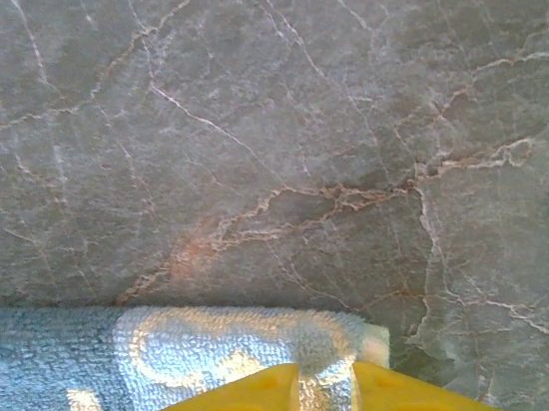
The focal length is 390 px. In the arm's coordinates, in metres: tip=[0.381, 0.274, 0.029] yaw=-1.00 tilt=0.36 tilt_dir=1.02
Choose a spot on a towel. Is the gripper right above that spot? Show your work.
Towel: at (87, 371)
Going straight down, the gripper lands at: (327, 372)
Error right in the image ≈ -0.069 m
Error up in the image ≈ -0.006 m
Image right, in the arm's axes = (cos(yaw), sin(yaw)) = (cos(-1.00), sin(-1.00)) = (0.540, -0.841)
Image up, in the arm's axes = (-sin(yaw), cos(yaw)) = (0.841, 0.540)
Move = error right · image right + error up · image up = -0.069 · (0.540, -0.841) + (-0.006) · (0.841, 0.540) = (-0.042, 0.055) m
Target = tip + move = (0.381, 0.274) + (-0.042, 0.055) = (0.339, 0.329) m
Distance to move = √((-0.042)² + 0.055²) = 0.069 m
Lined up (within 0.02 m)? 0.069 ≥ 0.02, so no
